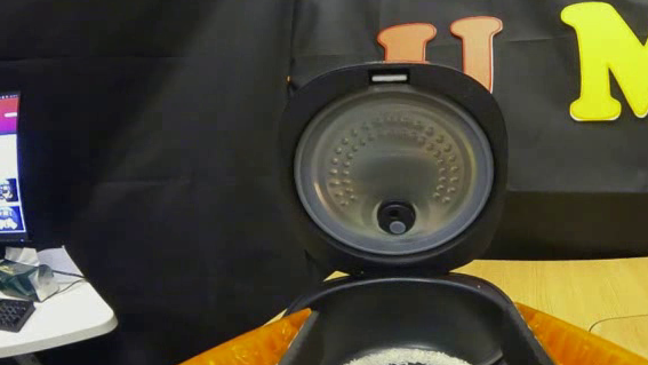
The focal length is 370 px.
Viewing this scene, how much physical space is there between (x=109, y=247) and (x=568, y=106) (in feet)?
3.49

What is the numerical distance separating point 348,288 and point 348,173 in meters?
0.13

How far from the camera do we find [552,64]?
562 millimetres

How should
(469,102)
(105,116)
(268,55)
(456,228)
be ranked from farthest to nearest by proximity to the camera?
(268,55)
(105,116)
(456,228)
(469,102)

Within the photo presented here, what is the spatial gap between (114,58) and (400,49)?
2.202ft

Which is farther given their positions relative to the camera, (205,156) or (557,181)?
(205,156)

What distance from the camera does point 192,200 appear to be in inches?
34.38

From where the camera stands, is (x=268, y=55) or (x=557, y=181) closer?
(x=557, y=181)

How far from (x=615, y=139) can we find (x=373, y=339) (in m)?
0.58

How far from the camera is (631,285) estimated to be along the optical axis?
40.8cm

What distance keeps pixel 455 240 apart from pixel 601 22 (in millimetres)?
576

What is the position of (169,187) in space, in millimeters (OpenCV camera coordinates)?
(-380, 17, 837)

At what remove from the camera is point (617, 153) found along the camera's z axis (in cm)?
50.9

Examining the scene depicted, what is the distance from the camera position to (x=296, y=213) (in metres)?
0.38

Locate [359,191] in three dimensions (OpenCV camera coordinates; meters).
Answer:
(0.035, 0.011, 0.364)

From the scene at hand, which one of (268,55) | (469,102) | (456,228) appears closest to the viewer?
(469,102)

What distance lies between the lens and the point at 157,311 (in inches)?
33.15

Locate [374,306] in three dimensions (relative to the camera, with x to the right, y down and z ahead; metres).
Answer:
(0.047, 0.146, 0.357)

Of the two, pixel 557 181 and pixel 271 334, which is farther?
pixel 557 181

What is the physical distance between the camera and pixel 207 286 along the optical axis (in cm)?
91.6

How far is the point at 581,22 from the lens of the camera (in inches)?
19.80

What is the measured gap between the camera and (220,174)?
0.90 metres

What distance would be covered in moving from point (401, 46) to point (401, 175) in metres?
0.54
